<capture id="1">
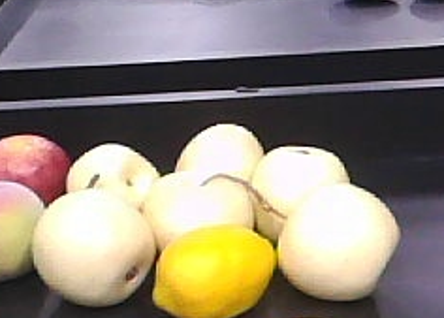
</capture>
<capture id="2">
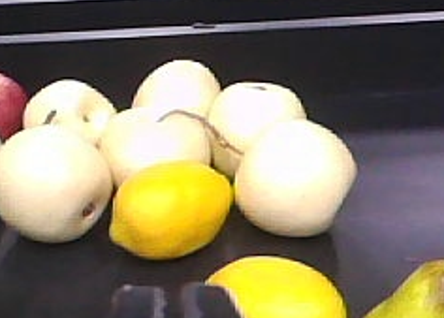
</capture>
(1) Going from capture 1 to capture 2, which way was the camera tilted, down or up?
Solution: Down.
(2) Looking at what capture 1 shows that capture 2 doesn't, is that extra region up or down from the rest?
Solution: Up.
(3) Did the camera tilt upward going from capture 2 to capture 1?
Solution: Yes.
